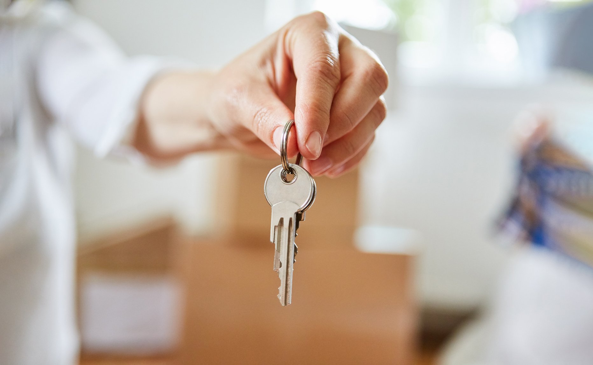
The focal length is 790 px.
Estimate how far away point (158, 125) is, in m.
0.445
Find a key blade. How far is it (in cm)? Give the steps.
Pixel: (286, 260)
Endpoints: (284, 306), (289, 217)
Size in pixels = √((289 - 284)² + (306 - 217)²) = 89 px
True size ≈ 3.6 cm
Distance from the camera = focal length · true size / size in pixels = 790 · 3.6 / 89 = 32.0 cm
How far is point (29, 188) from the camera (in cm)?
41.6
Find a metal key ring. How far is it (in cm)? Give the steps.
Pixel: (285, 149)
Endpoints: (287, 121), (288, 172)
Size in pixels = √((288 - 287)² + (172 - 121)²) = 51 px
True size ≈ 2.0 cm
Distance from the camera = focal length · true size / size in pixels = 790 · 2.0 / 51 = 31.0 cm
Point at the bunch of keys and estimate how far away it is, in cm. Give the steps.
Pixel: (286, 212)
Endpoints: (283, 304), (292, 119)
Size in pixels = √((292 - 283)² + (304 - 119)²) = 185 px
True size ≈ 7.5 cm
Distance from the camera = focal length · true size / size in pixels = 790 · 7.5 / 185 = 32.0 cm
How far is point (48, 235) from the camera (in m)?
0.428
